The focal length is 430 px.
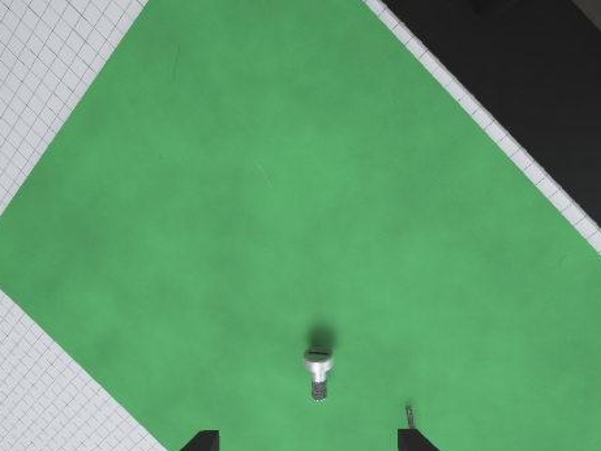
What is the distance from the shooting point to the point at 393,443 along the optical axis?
0.284m

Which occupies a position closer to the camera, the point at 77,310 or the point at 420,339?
the point at 420,339

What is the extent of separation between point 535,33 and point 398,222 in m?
0.877

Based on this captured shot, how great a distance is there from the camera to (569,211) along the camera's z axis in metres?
0.226

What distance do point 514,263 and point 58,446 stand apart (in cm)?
37.6

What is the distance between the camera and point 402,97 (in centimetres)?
22.9

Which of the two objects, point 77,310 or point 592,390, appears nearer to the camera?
point 592,390

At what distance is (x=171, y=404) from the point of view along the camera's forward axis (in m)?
0.317

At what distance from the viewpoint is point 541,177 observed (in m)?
0.225

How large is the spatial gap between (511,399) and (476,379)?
2.4cm

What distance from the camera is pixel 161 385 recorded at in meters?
0.314

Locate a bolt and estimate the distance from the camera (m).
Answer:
(410, 417), 0.271 m

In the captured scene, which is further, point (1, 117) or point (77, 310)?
point (77, 310)

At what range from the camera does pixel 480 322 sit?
0.822ft

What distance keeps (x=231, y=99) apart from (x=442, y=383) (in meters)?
0.214

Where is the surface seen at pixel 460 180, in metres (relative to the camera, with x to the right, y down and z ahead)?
(0.087, -0.024, 0.233)

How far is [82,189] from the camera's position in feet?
0.938

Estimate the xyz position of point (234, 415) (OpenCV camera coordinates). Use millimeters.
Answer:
(-47, 136, 307)
